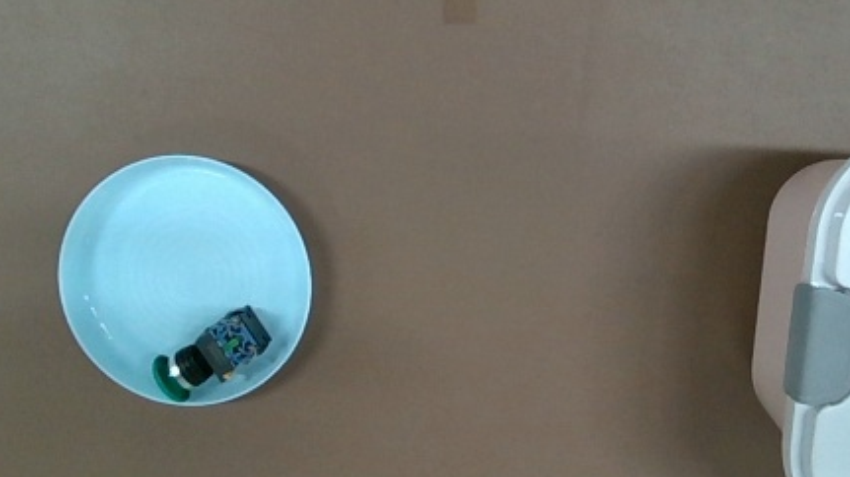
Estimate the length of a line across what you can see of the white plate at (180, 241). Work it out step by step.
Physical size ≈ 18.6 cm
Opposite edges: (60, 280), (310, 280)
Apparent size = 310 - 60 = 250 px
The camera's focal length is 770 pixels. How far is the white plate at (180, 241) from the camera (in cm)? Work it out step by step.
Distance = focal length × physical size / apparent size = 770 × 18.6 / 250 = 57.3 cm
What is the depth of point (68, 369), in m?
0.581
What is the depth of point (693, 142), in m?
0.545
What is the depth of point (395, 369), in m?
0.573
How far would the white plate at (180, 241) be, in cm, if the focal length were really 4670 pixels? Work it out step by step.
Distance = focal length × physical size / apparent size = 4670 × 18.6 / 250 = 347.4 cm
